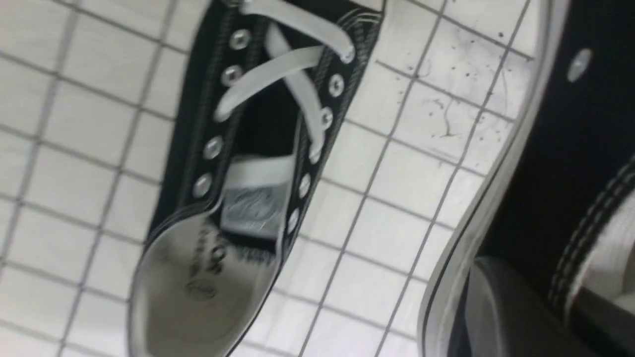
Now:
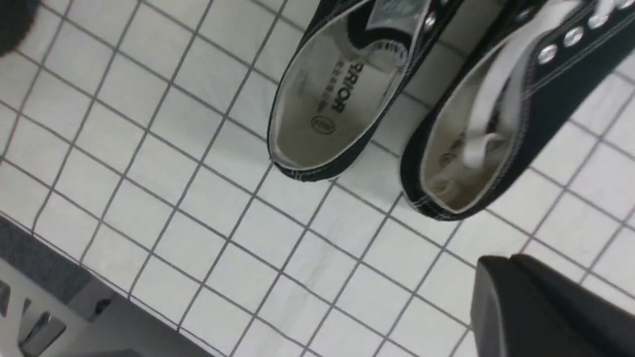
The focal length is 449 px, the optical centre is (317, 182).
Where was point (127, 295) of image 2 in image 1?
out of view
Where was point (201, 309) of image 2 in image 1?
out of view
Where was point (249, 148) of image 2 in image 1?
[119, 318]
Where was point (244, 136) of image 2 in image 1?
[111, 305]
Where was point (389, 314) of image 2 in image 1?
out of view
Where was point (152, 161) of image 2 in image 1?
[3, 352]
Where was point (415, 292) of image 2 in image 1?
out of view
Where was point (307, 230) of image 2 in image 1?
out of view
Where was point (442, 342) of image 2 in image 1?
out of view
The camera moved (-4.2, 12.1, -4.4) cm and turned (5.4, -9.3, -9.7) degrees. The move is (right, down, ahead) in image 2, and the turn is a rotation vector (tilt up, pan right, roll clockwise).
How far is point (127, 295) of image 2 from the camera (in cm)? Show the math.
Same point in image 1: out of view, so can't triangulate
Depth ~ 35.9 cm
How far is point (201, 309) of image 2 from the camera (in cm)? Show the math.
Same point in image 1: out of view, so can't triangulate
Depth ~ 35.0 cm
